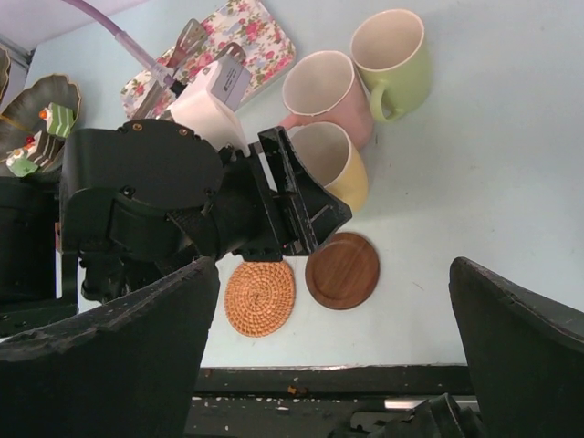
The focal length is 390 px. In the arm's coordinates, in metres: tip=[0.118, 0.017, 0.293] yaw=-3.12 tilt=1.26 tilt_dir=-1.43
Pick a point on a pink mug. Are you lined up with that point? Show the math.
Pink mug: at (327, 91)
Where the gripper would land if lowered straight down: (433, 327)
Offset right in the picture ≈ -0.086 m
Offset up in the picture ≈ 0.262 m
Picture right, in the arm's axes = (cos(yaw), sin(yaw)) = (cos(-3.12), sin(-3.12)) = (-1.000, -0.022)
Picture up, in the arm's axes = (-sin(yaw), cos(yaw)) = (0.022, -1.000)
Move = offset right * picture right + offset up * picture up = -0.086 * (-1.000, -0.022) + 0.262 * (0.022, -1.000) = (0.092, -0.260) m
New position = tip + move = (0.118, 0.017) + (0.092, -0.260) = (0.210, -0.243) m
Length of the move = sqrt(0.092^2 + (-0.260)^2) = 0.276 m
Lined up (within 0.02 m)? 0.276 >= 0.02, so no
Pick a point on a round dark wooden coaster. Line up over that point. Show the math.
Round dark wooden coaster: at (341, 271)
Where the gripper would land if lowered straight down: (433, 327)
Offset right in the picture ≈ -0.097 m
Offset up in the picture ≈ 0.066 m
Picture right, in the arm's axes = (cos(yaw), sin(yaw)) = (cos(-3.12), sin(-3.12)) = (-1.000, -0.022)
Picture up, in the arm's axes = (-sin(yaw), cos(yaw)) = (0.022, -1.000)
Move = offset right * picture right + offset up * picture up = -0.097 * (-1.000, -0.022) + 0.066 * (0.022, -1.000) = (0.098, -0.064) m
New position = tip + move = (0.118, 0.017) + (0.098, -0.064) = (0.216, -0.047) m
Length of the move = sqrt(0.098^2 + (-0.064)^2) = 0.117 m
Already lined up (within 0.02 m)? 0.117 >= 0.02, so no
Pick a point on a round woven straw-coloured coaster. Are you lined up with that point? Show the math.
Round woven straw-coloured coaster: at (259, 297)
Where the gripper would land if lowered straight down: (433, 327)
Offset right in the picture ≈ -0.204 m
Offset up in the picture ≈ 0.043 m
Picture right, in the arm's axes = (cos(yaw), sin(yaw)) = (cos(-3.12), sin(-3.12)) = (-1.000, -0.022)
Picture up, in the arm's axes = (-sin(yaw), cos(yaw)) = (0.022, -1.000)
Move = offset right * picture right + offset up * picture up = -0.204 * (-1.000, -0.022) + 0.043 * (0.022, -1.000) = (0.205, -0.039) m
New position = tip + move = (0.118, 0.017) + (0.205, -0.039) = (0.323, -0.022) m
Length of the move = sqrt(0.205^2 + (-0.039)^2) = 0.209 m
Lined up (within 0.02 m)? 0.209 >= 0.02, so no
